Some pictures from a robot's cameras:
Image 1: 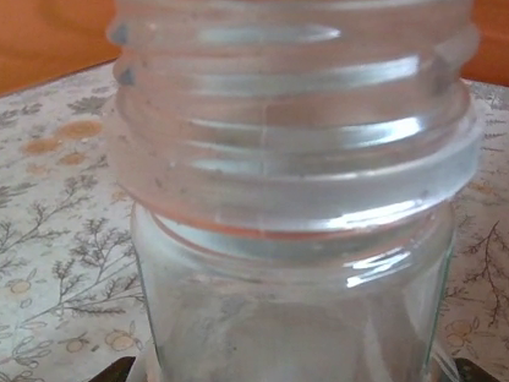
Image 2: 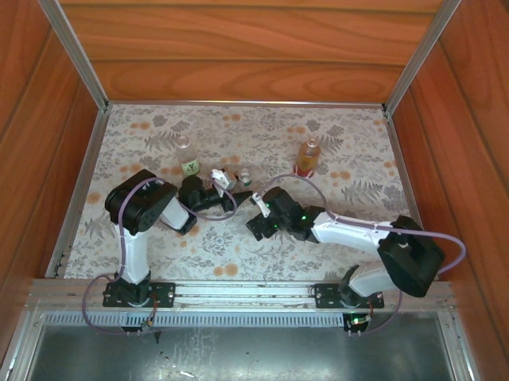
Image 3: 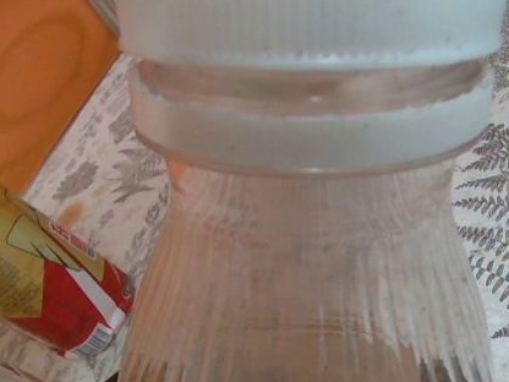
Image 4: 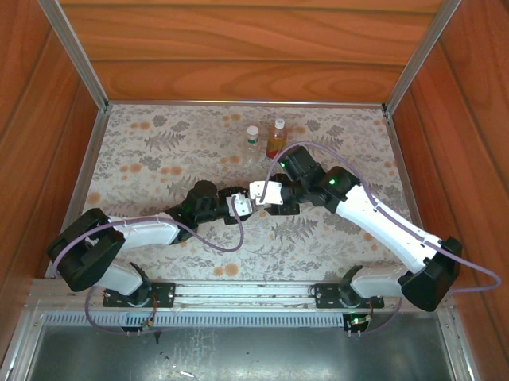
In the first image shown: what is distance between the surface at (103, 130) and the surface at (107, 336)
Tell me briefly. roughly 22.4 centimetres
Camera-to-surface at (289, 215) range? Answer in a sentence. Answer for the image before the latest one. It's roughly 6.2 centimetres from the lens.
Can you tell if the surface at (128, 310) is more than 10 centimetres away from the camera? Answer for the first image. Yes
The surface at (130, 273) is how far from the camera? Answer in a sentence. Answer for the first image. The depth is 25.5 centimetres.
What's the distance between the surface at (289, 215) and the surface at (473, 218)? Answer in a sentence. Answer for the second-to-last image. They're about 21.6 centimetres apart.
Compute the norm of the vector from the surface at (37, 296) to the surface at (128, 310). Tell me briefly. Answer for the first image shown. Just about 4.8 centimetres.
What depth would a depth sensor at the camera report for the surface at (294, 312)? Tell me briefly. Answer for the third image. Looks like 6.2 centimetres.
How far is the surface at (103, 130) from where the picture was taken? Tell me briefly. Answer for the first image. 40.0 centimetres.
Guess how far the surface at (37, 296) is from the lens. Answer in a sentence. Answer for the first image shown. The surface at (37, 296) sits about 23.9 centimetres away.
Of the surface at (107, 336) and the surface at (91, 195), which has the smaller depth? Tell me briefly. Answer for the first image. the surface at (107, 336)
